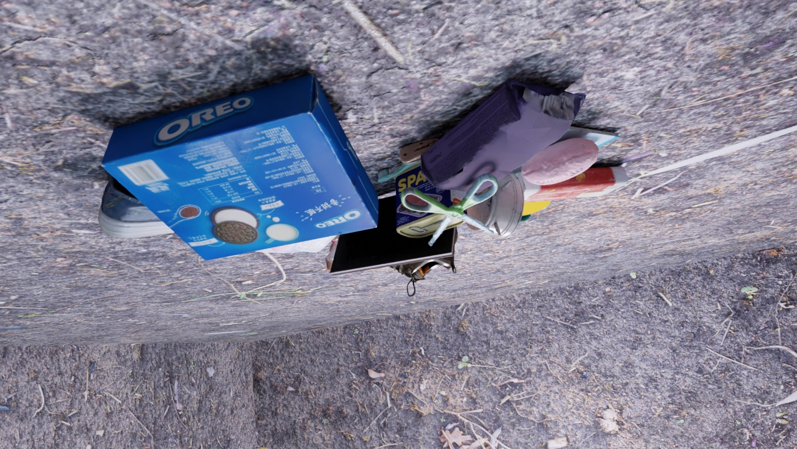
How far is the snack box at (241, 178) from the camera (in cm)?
63.7
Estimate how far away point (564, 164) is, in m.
0.777
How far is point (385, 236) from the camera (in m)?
0.898
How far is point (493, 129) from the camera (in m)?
0.661
